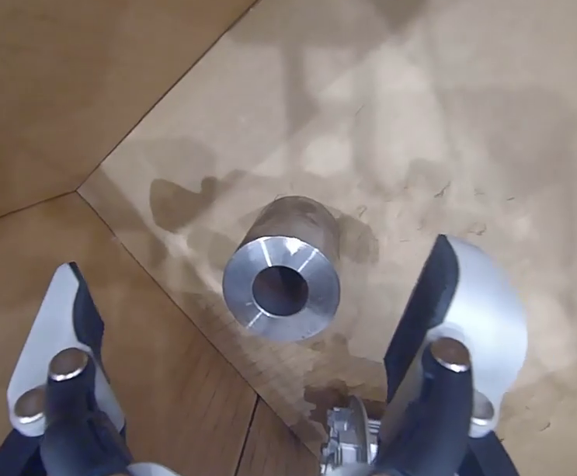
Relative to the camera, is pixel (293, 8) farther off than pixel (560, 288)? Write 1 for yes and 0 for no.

0

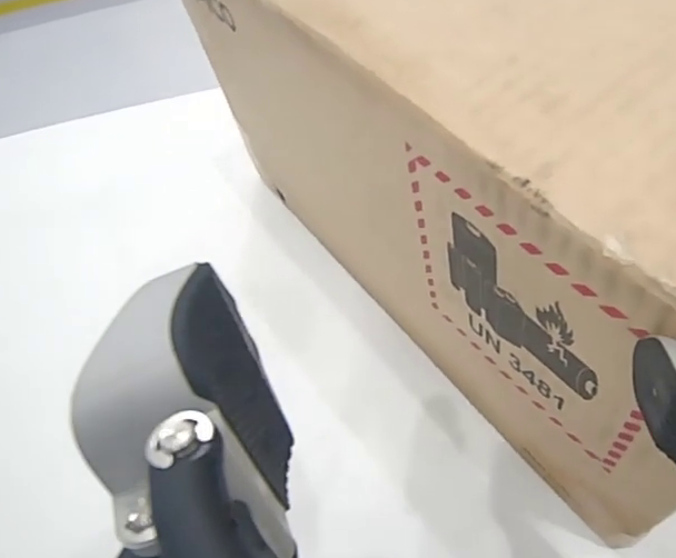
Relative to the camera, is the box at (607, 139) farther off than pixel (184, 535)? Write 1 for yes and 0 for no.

1

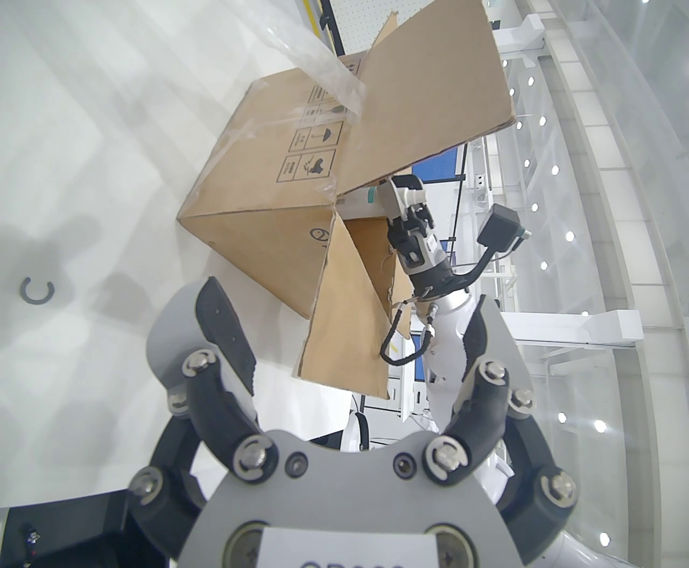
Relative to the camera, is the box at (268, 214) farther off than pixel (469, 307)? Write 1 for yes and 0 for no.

0

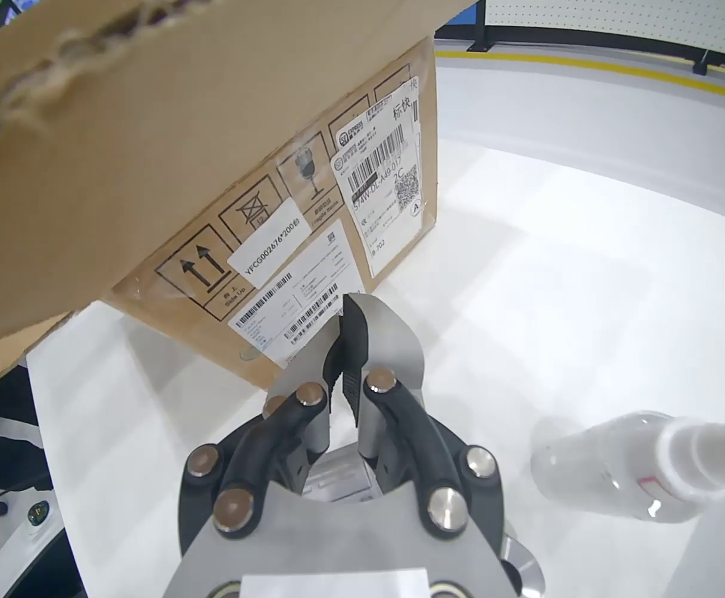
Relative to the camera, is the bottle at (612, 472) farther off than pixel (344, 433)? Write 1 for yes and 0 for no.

0

